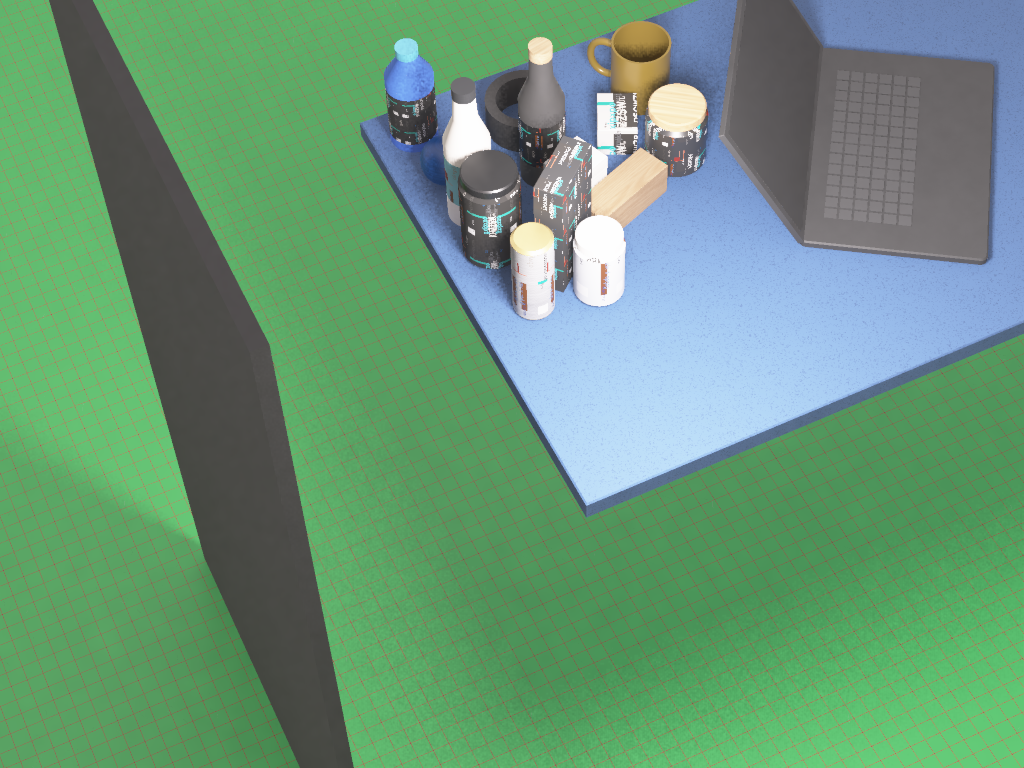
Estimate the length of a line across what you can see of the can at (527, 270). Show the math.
Actual span ≈ 5.2 cm
Edge pixels: (511, 271), (554, 270)
Apparent span = √((554 − 511)² + (271 − 270)²) = 43 px
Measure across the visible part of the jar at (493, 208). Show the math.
Actual span ≈ 7.5 cm
Edge pixels: (460, 210), (521, 208)
Apparent span = √((521 − 460)² + (210 − 208)²) = 61 px
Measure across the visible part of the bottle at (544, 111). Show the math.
Actual span ≈ 5.8 cm
Edge pixels: (518, 112), (564, 111)
Apparent span = √((564 − 518)² + (112 − 111)²) = 46 px
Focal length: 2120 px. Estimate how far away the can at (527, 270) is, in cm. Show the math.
Distance from the camera = focal length × actual span / apparent span = 2120 × 5.2 / 43 = 256.4 cm
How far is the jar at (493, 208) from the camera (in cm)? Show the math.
Distance from the camera = focal length × actual span / apparent span = 2120 × 7.5 / 61 = 260.7 cm
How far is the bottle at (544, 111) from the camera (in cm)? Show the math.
Distance from the camera = focal length × actual span / apparent span = 2120 × 5.8 / 46 = 267.3 cm
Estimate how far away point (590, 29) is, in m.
4.183
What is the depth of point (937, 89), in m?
2.843
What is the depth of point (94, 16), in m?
2.239
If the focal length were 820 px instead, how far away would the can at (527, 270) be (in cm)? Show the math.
Distance from the camera = focal length × actual span / apparent span = 820 × 5.2 / 43 = 99.2 cm
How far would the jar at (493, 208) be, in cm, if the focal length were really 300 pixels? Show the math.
Distance from the camera = focal length × actual span / apparent span = 300 × 7.5 / 61 = 36.9 cm
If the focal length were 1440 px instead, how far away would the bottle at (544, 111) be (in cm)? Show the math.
Distance from the camera = focal length × actual span / apparent span = 1440 × 5.8 / 46 = 181.6 cm
